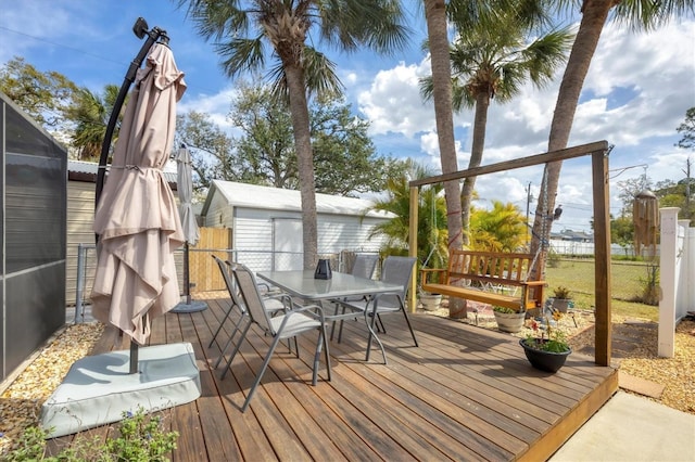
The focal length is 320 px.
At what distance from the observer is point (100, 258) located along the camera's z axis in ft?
6.15

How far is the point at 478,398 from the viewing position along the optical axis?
7.27 feet

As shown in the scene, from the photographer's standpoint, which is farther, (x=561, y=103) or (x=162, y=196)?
(x=561, y=103)

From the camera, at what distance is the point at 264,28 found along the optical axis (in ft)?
21.3

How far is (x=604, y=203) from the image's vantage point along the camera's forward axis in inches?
110

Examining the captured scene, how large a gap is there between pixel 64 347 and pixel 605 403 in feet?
17.6

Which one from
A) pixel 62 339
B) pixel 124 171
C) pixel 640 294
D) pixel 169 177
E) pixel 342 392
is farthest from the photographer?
pixel 169 177

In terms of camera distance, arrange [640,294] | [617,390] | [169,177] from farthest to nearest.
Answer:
[169,177], [640,294], [617,390]

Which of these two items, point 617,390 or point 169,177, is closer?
point 617,390

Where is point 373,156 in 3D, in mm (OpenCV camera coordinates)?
(1347, -3925, 16844)

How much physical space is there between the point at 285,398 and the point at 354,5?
22.7 feet

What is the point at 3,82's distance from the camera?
12336 millimetres

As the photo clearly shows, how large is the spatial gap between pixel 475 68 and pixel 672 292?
23.2 feet

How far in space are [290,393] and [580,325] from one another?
15.9 ft

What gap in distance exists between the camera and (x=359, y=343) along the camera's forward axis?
133 inches

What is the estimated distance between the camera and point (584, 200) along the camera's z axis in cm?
2239

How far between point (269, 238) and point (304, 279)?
591cm

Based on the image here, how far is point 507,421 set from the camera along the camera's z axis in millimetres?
1935

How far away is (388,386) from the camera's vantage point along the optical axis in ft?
7.77

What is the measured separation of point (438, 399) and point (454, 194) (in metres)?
3.47

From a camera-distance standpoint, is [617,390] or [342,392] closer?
[342,392]

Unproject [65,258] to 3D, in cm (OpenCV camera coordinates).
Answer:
(-380, 37, 431)

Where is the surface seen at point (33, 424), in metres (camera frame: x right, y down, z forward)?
(-1.98, 1.22, 2.01)
